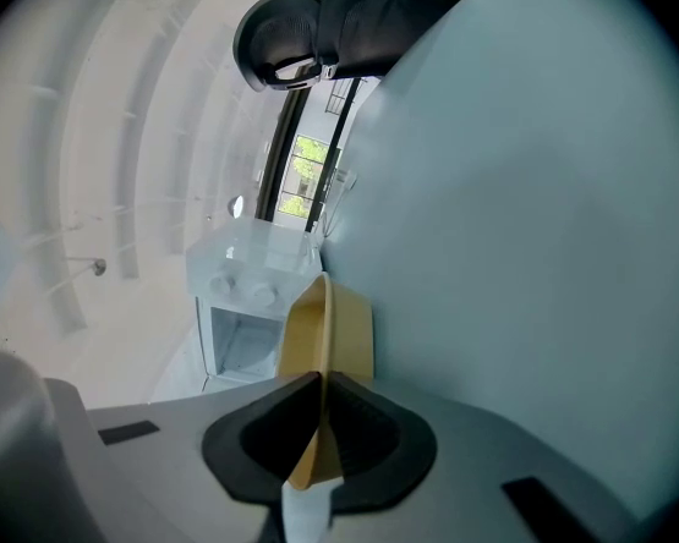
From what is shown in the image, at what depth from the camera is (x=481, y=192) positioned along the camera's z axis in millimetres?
83

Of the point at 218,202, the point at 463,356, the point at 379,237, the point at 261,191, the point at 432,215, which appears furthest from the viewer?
the point at 218,202

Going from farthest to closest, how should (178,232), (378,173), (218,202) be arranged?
(218,202), (178,232), (378,173)

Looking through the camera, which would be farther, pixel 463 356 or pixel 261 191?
pixel 261 191

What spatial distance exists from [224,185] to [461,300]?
5962 millimetres

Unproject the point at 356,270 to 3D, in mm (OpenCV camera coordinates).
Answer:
(21, -1, 226)

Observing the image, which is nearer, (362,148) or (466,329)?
(466,329)

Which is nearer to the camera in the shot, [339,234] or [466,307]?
[466,307]

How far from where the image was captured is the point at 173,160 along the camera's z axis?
2503 millimetres

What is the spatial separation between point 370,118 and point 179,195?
4.569 m

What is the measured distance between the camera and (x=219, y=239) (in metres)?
0.311

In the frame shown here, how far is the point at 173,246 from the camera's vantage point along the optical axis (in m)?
3.254

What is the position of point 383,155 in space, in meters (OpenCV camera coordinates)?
(0.063, -0.163, 0.236)

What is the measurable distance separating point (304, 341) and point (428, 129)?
0.818 ft

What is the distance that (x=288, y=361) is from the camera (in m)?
0.181

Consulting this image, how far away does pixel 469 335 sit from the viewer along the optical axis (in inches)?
2.80

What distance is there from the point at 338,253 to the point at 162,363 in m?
2.829

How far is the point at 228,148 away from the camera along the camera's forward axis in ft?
12.881

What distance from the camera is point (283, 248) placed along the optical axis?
375 millimetres

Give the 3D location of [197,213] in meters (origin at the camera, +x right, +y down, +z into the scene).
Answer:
(-3.529, -1.517, 3.801)

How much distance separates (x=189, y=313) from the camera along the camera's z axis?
8.067 feet

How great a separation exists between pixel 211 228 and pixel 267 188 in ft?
17.006

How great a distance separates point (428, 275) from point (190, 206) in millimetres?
5137
